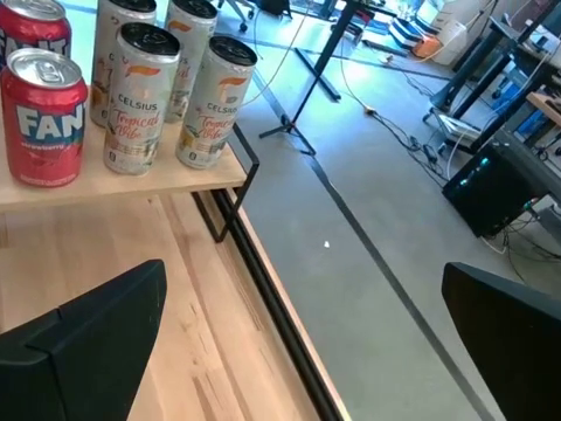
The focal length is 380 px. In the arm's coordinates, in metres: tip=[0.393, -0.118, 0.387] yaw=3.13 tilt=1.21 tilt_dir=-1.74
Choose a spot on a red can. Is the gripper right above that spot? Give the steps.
Red can: pixel (33, 27)
Going straight down, the gripper lands: below the image
Error right in the image ≈ -0.215 m
Error up in the image ≈ 0.311 m
Image right, in the arm's axes = (cos(yaw), sin(yaw)) = (cos(3.13), sin(3.13)) = (-1.000, 0.012)
Image up, in the arm's axes = (-sin(yaw), cos(yaw)) = (-0.012, -1.000)
Move = error right * image right + error up * image up = -0.215 * (-1.000, 0.012) + 0.311 * (-0.012, -1.000) = (0.211, -0.314) m
Target = tip + move = (0.393, -0.118) + (0.211, -0.314) = (0.604, -0.432) m
Distance to move = sqrt(0.211^2 + (-0.314)^2) = 0.378 m
Lined up (within 0.02 m)? 0.378 >= 0.02, so no
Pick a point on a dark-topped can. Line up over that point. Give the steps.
Dark-topped can: pixel (147, 48)
Going straight down, the gripper lands: below the image
Error right in the image ≈ -0.104 m
Error up in the image ≈ 0.277 m
Image right, in the arm's axes = (cos(yaw), sin(yaw)) = (cos(3.13), sin(3.13)) = (-1.000, 0.012)
Image up, in the arm's axes = (-sin(yaw), cos(yaw)) = (-0.012, -1.000)
Move = error right * image right + error up * image up = -0.104 * (-1.000, 0.012) + 0.277 * (-0.012, -1.000) = (0.101, -0.278) m
Target = tip + move = (0.393, -0.118) + (0.101, -0.278) = (0.494, -0.396) m
Distance to move = sqrt(0.101^2 + (-0.278)^2) = 0.296 m
Lined up before the move (within 0.02 m)? 0.296 >= 0.02, so no
